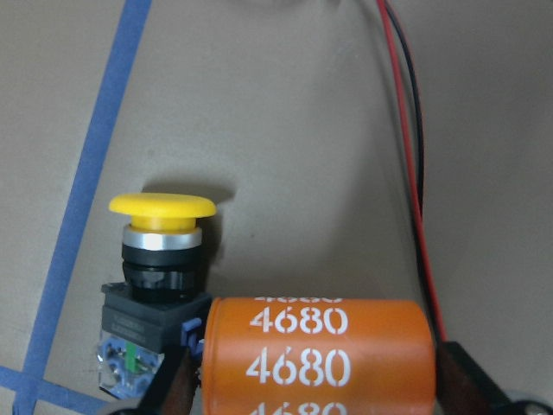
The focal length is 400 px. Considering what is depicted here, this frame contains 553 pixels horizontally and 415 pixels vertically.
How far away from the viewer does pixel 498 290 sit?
0.586ft

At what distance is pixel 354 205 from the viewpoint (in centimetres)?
17.4

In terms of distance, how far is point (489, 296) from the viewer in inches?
7.05

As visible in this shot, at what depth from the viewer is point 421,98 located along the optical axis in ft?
0.549

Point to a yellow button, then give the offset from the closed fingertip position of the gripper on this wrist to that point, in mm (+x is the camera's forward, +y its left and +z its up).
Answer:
(161,258), offset (-18, 54, 40)

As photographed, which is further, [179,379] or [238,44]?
[238,44]

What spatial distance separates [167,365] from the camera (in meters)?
0.130

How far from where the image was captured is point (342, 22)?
164mm

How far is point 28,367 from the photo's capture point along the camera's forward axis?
0.183m

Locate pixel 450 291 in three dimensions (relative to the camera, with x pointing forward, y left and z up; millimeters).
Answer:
(178, -76, -37)

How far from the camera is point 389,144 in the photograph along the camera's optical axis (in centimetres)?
17.0

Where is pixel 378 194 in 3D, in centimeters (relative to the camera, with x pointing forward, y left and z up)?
(17.3, -4.3, 0.6)

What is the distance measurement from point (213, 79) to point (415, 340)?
12.6 centimetres

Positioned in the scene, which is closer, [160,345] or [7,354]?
[160,345]

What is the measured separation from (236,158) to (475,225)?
10.8 centimetres

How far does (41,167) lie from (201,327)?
0.097 metres

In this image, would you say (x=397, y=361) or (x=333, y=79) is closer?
(x=397, y=361)

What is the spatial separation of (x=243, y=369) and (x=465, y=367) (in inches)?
2.74
